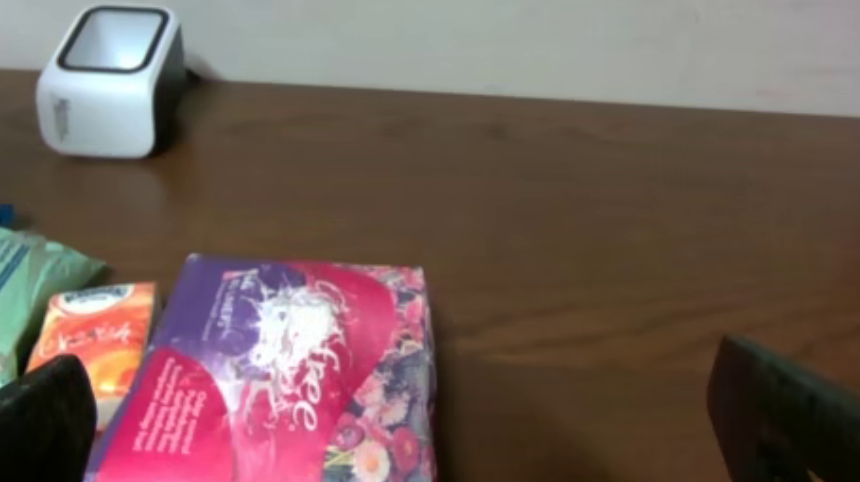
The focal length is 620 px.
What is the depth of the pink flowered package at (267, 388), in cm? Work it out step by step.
True span ≈ 11.2 cm
Edges: (133, 388), (433, 388)
Span in pixels = 433 - 133 = 300 px
Depth = focal length × true span / span in pixels = 620 × 11.2 / 300 = 23.1 cm
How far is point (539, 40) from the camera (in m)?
0.568
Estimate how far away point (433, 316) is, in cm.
34.5
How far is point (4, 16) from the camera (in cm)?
56.5
